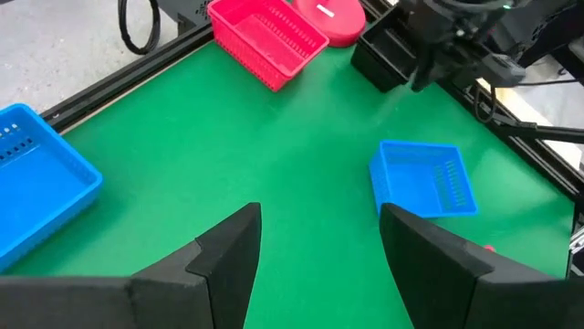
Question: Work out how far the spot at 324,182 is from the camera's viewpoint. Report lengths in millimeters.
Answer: About 433 mm from the camera.

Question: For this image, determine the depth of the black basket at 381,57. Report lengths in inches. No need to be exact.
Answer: Estimated at 19 in.

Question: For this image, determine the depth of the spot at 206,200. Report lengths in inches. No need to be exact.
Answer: It's about 15 in away.

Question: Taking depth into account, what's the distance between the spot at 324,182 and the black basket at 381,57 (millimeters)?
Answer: 231 mm or so.

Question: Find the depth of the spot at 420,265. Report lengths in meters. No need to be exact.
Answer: Depth: 0.08 m.

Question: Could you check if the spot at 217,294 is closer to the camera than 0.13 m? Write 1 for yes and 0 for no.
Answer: 1

